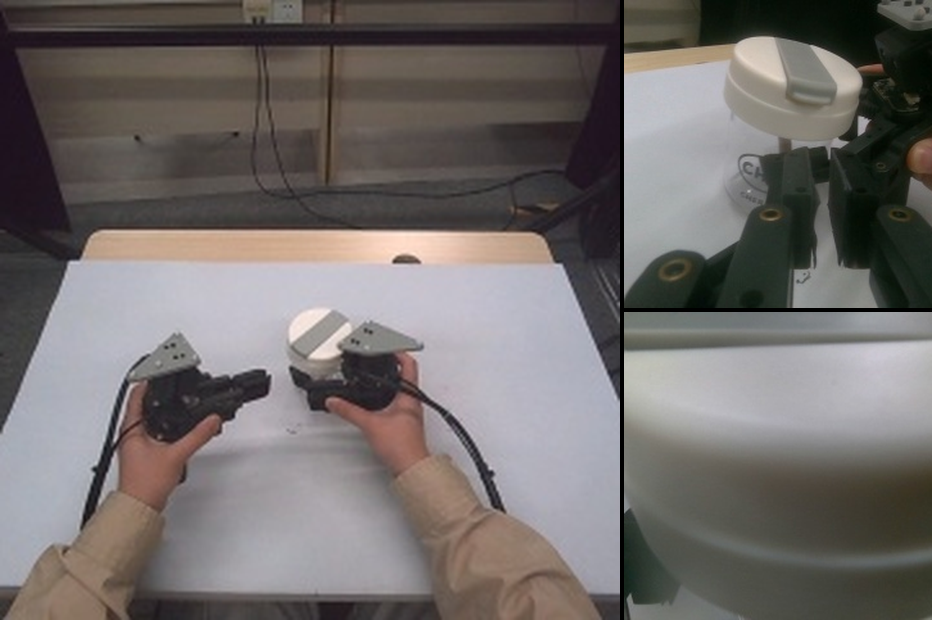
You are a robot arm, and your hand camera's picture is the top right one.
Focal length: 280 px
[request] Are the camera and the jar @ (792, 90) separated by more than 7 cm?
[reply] Yes
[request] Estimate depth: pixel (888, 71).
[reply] Around 16.9 cm.
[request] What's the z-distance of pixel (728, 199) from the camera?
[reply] I'd estimate 22.4 cm.
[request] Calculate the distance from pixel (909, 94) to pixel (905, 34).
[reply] I get 3.4 cm.
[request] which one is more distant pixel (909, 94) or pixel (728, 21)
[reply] pixel (728, 21)
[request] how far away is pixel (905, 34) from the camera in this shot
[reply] 15.2 cm from the camera.
